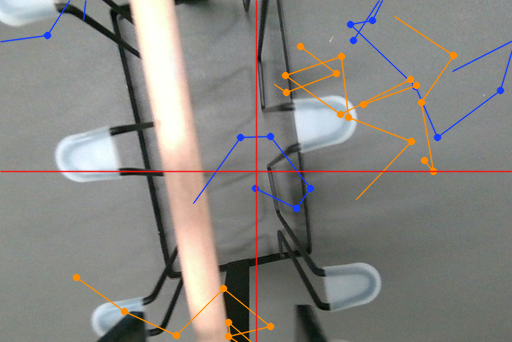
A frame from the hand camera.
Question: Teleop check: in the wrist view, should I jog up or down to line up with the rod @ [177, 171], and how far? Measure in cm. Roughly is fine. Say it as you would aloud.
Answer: Up eight centimetres.

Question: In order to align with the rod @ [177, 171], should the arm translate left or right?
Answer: Left.

